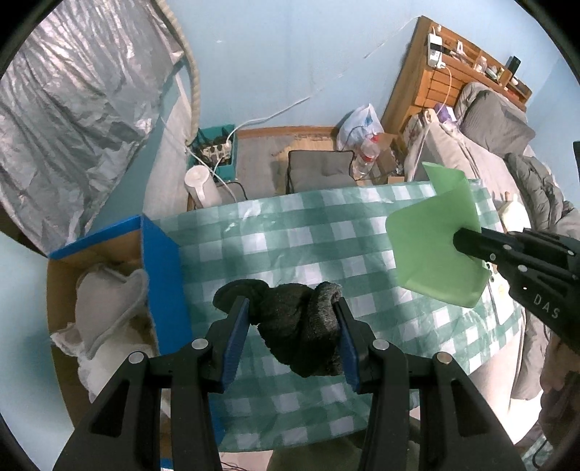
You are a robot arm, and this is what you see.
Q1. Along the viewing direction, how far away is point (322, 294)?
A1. Estimated at 9.9 centimetres.

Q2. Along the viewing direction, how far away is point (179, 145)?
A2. Estimated at 95.3 centimetres.

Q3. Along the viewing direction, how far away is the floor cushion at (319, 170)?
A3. Estimated at 91.8 centimetres.

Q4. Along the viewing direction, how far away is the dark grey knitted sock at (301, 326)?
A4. Estimated at 9.5 centimetres.

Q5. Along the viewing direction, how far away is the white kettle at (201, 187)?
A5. Estimated at 88.4 centimetres.

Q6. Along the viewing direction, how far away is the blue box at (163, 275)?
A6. Estimated at 23.7 centimetres.

